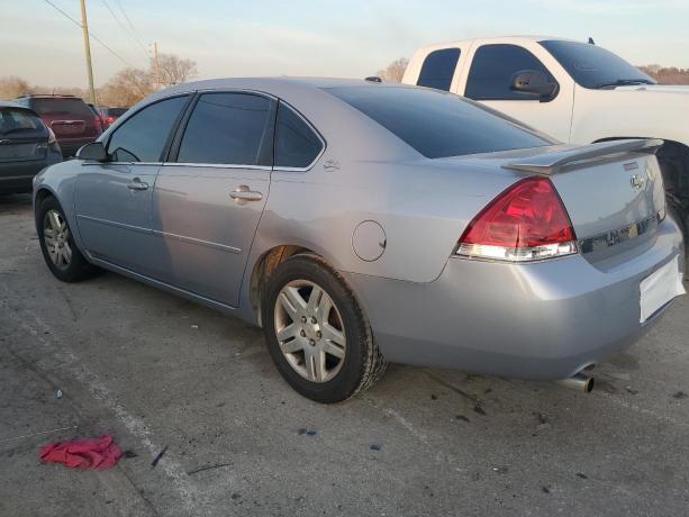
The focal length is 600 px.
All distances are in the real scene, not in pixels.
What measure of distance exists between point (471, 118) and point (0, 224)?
6.68 m

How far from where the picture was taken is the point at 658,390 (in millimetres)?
3101

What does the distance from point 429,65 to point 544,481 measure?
5.06m

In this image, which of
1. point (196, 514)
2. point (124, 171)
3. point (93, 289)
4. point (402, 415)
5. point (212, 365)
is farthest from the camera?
point (93, 289)

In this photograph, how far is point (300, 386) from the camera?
301 centimetres

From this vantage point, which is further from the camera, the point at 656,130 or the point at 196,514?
the point at 656,130

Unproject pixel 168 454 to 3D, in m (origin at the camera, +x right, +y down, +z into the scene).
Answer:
(-0.75, 0.83, 2.54)

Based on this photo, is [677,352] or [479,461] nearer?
[479,461]

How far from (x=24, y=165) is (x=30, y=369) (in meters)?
5.95

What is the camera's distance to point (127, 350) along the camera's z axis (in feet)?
11.9

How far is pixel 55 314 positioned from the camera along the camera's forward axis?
13.9 ft

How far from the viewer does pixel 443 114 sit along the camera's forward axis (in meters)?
3.19

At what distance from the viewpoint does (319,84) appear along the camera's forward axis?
10.5ft

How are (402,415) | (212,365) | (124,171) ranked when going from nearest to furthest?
(402,415)
(212,365)
(124,171)

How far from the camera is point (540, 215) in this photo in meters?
2.23

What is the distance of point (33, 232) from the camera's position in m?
7.10

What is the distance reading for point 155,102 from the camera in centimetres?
404

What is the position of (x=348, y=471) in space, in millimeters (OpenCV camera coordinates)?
(18, 866, 2441)

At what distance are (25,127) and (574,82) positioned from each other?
7.32 m

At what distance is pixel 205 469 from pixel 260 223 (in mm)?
1189

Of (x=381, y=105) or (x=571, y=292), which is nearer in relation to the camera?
(x=571, y=292)

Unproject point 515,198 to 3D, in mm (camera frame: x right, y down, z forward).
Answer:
(638, -225, 2240)

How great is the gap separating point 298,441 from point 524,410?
43.3 inches
